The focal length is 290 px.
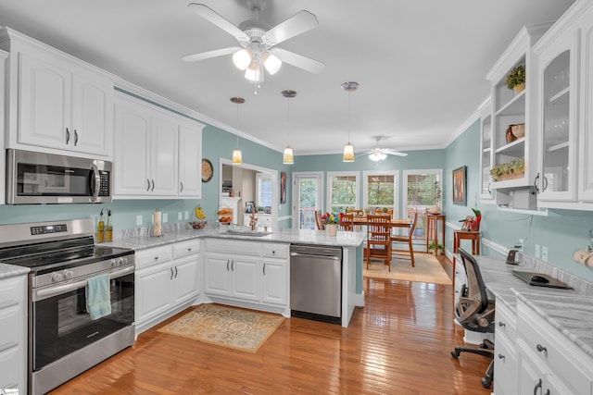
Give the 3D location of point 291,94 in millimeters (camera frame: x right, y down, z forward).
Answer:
(-64, -1284, 3584)

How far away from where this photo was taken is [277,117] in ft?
15.1

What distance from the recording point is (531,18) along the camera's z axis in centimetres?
201

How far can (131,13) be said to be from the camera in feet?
6.49

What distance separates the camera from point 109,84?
8.86ft

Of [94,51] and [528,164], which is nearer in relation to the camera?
[528,164]

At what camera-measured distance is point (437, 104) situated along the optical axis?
3.94 meters

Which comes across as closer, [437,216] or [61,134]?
[61,134]

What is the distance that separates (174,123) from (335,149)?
16.3ft

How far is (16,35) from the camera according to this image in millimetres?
1981

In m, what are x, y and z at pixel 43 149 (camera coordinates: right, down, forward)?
(-1.96, -0.37, 2.22)

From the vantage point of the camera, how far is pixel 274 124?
505 centimetres

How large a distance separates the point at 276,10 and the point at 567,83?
1.83 meters

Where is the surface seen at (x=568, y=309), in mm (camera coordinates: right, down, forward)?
(1364, 563, 1440)

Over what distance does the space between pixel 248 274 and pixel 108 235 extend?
1564 mm

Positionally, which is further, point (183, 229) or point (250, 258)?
point (183, 229)

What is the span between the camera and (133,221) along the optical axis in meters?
3.39

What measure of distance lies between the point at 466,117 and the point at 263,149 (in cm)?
402

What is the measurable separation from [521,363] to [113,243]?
3.41 meters

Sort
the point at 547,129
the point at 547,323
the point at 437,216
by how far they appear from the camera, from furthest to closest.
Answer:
the point at 437,216 → the point at 547,129 → the point at 547,323

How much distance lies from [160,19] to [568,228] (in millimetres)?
3258

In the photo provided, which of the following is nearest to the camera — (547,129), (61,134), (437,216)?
(547,129)

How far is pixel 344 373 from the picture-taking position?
91.9 inches
